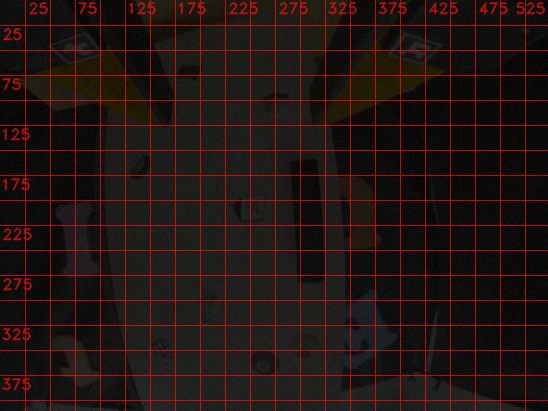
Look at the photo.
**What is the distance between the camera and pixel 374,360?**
It's about 1.008 m away.

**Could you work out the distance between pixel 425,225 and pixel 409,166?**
Around 0.261 m.

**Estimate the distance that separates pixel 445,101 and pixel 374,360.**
Straight line: 1.177 m.

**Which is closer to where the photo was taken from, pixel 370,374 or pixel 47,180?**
Pixel 47,180 is closest.

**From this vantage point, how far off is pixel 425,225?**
1.033 m, roughly.

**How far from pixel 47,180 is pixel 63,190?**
~0.086 m

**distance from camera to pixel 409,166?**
The depth is 1.046 m.

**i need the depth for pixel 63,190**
The depth is 0.873 m.

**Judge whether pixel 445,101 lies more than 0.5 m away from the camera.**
yes

